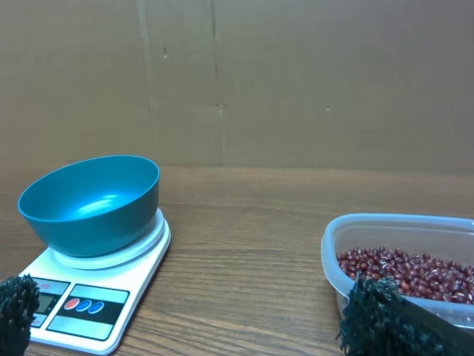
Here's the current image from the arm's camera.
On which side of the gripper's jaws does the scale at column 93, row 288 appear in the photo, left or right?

Left

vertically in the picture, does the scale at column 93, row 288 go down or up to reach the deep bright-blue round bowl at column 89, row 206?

Up

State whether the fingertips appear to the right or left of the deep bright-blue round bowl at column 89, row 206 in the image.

Right

